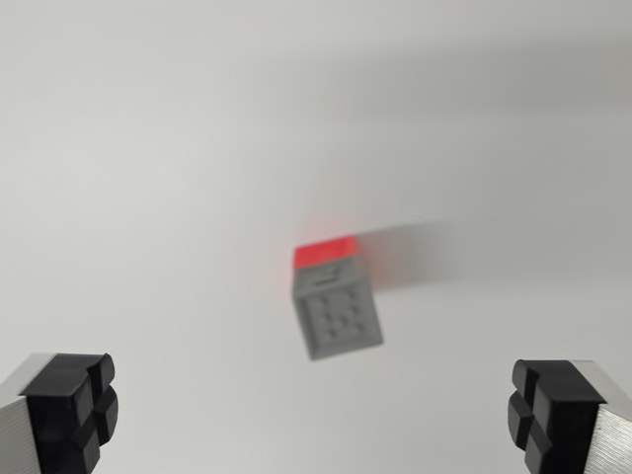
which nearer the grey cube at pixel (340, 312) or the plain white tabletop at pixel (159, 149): The grey cube.
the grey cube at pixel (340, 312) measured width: 5.2 cm.
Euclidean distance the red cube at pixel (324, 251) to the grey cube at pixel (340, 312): 8.0 cm.
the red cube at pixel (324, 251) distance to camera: 41.9 cm.
